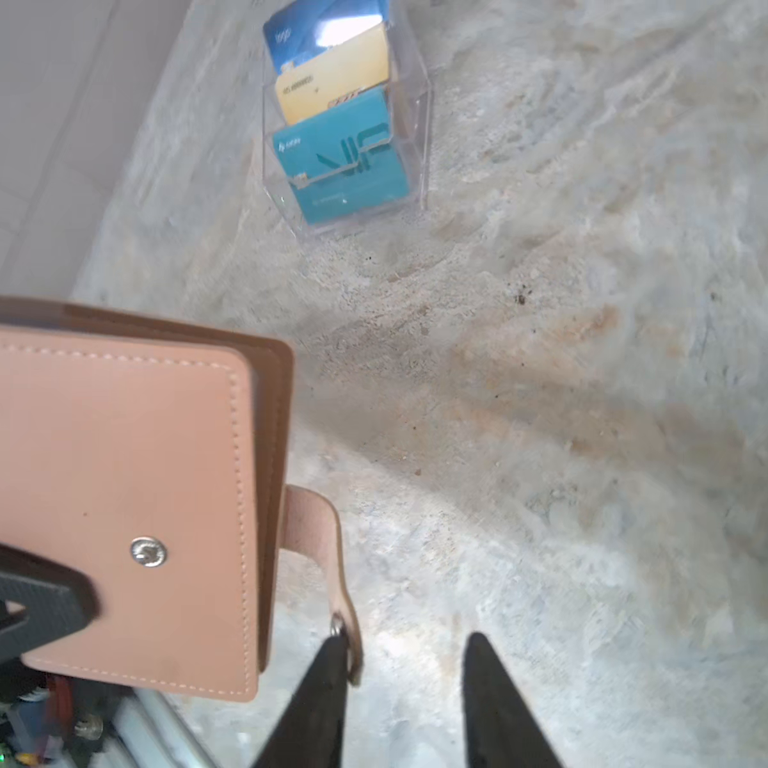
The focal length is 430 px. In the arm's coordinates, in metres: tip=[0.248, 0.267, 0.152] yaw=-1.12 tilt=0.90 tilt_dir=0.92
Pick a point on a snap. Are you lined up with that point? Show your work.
Snap: pixel (149, 552)
Spot straight below the gripper: (532, 605)
Gap right in the picture ≈ -0.059 m
Gap up in the picture ≈ 0.022 m
Picture right, in the arm's axes = (cos(yaw), sin(yaw)) = (cos(-1.12), sin(-1.12)) = (0.436, -0.900)
Picture up, in the arm's axes = (-sin(yaw), cos(yaw)) = (0.900, 0.436)
Move = gap right × picture right + gap up × picture up = -0.059 × (0.436, -0.900) + 0.022 × (0.900, 0.436) = (-0.006, 0.063) m
Target = tip + move = (0.248, 0.267) + (-0.006, 0.063) = (0.242, 0.330) m
Distance to move = √((-0.006)² + 0.063²) = 0.063 m
Lined up (within 0.02 m)? 0.063 ≥ 0.02, so no
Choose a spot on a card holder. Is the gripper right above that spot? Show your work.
Card holder: pixel (105, 492)
Spot straight below the gripper: (532, 605)
Gap right in the picture ≈ -0.061 m
Gap up in the picture ≈ 0.035 m
Picture right, in the arm's axes = (cos(yaw), sin(yaw)) = (cos(-1.12), sin(-1.12)) = (0.436, -0.900)
Picture up, in the arm's axes = (-sin(yaw), cos(yaw)) = (0.900, 0.436)
Move = gap right × picture right + gap up × picture up = -0.061 × (0.436, -0.900) + 0.035 × (0.900, 0.436) = (0.005, 0.070) m
Target = tip + move = (0.248, 0.267) + (0.005, 0.070) = (0.253, 0.337) m
Distance to move = √(0.005² + 0.070²) = 0.070 m
Lined up (within 0.02 m)? 0.070 ≥ 0.02, so no
